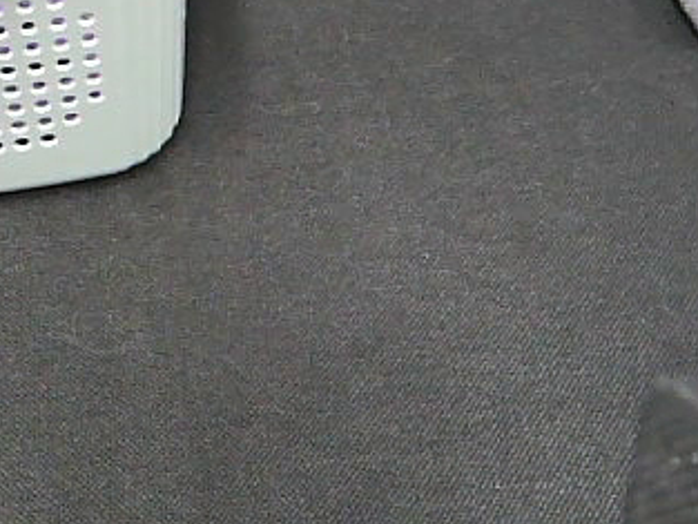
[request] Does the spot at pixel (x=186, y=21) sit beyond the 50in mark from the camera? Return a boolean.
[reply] false
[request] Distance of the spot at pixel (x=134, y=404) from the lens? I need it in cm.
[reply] Approximately 38.4cm.
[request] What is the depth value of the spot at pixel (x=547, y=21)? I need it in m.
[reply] 0.514m or so.
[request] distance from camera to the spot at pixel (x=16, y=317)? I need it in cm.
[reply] Roughly 39.9cm.
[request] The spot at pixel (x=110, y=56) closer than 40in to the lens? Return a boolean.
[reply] true
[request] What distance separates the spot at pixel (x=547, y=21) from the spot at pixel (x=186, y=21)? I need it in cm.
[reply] Around 16.5cm, point to point.
